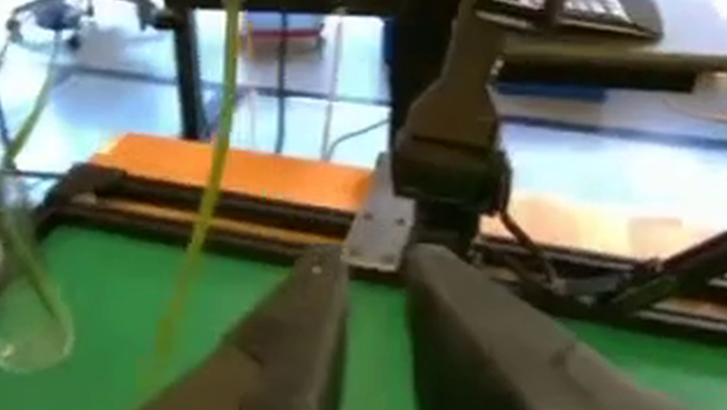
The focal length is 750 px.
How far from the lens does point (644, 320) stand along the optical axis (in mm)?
608

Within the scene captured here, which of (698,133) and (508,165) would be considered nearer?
(508,165)

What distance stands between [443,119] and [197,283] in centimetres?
25.1

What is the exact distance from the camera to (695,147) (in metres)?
2.467

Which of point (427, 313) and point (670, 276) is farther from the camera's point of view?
point (670, 276)

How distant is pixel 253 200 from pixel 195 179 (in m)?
0.070

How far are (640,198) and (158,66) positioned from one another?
1864mm

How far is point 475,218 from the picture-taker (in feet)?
1.989

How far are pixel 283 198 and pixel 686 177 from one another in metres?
1.912

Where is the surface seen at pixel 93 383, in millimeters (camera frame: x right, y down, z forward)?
(-198, 130, 546)

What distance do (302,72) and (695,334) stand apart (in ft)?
7.491

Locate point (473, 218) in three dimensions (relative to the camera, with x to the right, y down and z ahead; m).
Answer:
(0.085, 0.010, 0.605)

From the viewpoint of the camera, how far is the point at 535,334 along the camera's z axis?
0.078m

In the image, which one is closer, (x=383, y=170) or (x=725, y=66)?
(x=383, y=170)

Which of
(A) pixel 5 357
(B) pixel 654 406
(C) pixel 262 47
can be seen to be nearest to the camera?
(B) pixel 654 406

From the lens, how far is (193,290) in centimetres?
63.2

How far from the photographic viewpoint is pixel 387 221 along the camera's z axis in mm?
685

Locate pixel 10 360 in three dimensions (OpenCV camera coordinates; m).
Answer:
(-0.263, 0.115, 0.548)

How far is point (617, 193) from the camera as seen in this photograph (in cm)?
223.8

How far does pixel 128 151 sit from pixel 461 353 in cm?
76.4

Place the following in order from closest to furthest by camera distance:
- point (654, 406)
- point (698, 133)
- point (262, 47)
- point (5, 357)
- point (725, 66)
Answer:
1. point (654, 406)
2. point (5, 357)
3. point (725, 66)
4. point (698, 133)
5. point (262, 47)

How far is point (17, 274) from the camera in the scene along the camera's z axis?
52.3cm

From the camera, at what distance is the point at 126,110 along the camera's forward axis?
8.741ft
